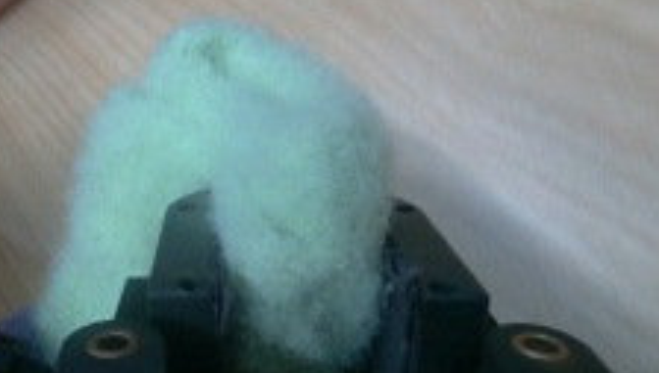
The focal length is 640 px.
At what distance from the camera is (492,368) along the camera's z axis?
0.237 ft

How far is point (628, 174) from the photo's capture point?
0.524 ft

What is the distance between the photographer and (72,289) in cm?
9.0

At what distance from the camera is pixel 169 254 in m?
0.08

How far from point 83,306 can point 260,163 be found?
0.03 m

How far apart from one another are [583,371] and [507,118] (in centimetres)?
11.0

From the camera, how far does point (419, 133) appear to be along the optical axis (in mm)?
177

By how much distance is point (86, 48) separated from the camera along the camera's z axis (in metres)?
0.23

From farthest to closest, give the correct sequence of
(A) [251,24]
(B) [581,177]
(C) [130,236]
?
(A) [251,24]
(B) [581,177]
(C) [130,236]

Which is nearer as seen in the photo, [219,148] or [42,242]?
[219,148]

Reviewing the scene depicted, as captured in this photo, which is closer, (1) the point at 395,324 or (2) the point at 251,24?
(1) the point at 395,324

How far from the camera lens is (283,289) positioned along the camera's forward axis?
0.08m

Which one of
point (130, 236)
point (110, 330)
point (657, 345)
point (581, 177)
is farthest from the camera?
point (581, 177)

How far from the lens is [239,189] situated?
86 mm

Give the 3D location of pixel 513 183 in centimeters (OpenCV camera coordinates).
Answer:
(4.3, 0.0, 16.4)

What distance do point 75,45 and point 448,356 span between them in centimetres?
19.9

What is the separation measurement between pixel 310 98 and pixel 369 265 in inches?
0.96

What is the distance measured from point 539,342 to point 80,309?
6.2 cm

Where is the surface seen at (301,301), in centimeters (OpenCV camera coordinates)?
(-0.4, 1.5, 8.4)

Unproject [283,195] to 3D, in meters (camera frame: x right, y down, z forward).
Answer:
(-0.006, 0.001, 0.083)

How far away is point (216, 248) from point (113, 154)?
2.2 centimetres

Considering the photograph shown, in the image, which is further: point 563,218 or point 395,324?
point 563,218

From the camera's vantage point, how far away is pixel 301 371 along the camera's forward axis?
86mm
